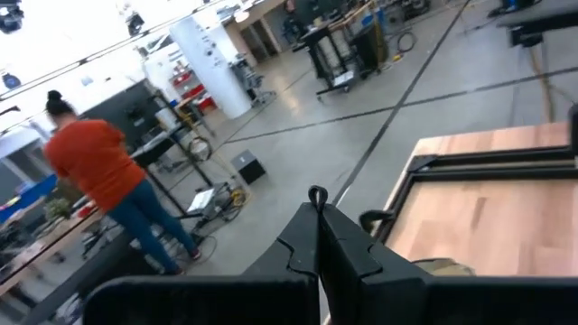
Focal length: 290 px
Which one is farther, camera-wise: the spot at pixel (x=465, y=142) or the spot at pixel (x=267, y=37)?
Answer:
spot at pixel (x=267, y=37)
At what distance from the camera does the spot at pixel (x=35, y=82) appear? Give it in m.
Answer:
4.13
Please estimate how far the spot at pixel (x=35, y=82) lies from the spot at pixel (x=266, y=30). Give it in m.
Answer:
3.94
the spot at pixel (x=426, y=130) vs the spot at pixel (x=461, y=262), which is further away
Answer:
spot at pixel (x=426, y=130)
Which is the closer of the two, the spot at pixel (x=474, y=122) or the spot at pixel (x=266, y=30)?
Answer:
spot at pixel (x=474, y=122)
